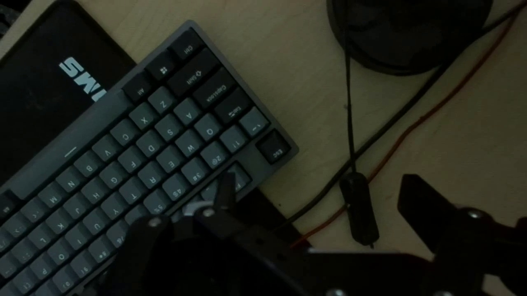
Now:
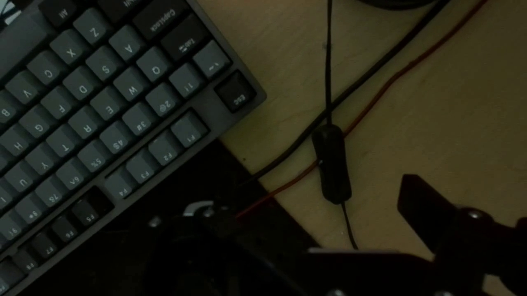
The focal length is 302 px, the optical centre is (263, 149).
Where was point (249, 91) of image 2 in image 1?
[285, 146]
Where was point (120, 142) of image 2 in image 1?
[179, 190]
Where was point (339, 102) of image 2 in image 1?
[361, 153]
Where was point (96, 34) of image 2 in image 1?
[164, 106]
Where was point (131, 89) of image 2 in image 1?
[190, 146]
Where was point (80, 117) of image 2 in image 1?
[147, 170]
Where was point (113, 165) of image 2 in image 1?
[171, 209]
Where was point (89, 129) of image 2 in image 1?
[154, 180]
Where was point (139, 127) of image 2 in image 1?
[195, 178]
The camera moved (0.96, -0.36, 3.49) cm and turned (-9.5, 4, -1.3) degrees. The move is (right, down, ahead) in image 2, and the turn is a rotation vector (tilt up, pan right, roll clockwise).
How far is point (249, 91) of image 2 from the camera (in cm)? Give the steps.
Match in image 1: (285, 146)
Lens distortion: small
Without the rotation = (285, 146) rotated by (9.5, -4, 1.3) degrees = (265, 96)
Disparity in x = 265 − 249 = 16 px
Pixels from centre = 265 − 263 = 2 px
Depth = (focal length × move right − pixels from centre × move ahead) / disparity = (302 × 0.96 − 2 × 3.49) / 16 = (289.92 − 6.98) / 16 = 282.94 / 16 = 17.7 cm
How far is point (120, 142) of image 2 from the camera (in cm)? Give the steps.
Match in image 1: (179, 190)
Lens distortion: small
Without the rotation = (179, 190) rotated by (9.5, -4, 1.3) degrees = (156, 138)
Disparity in x = 156 − 120 = 36 px
Pixels from centre = 156 − 263 = -107 px
Depth = (focal length × move right − pixels from centre × move ahead) / disparity = (302 × 0.96 − (-107) × 3.49) / 36 = (289.92 − (-373.43)) / 36 = 663.35 / 36 = 18.4 cm
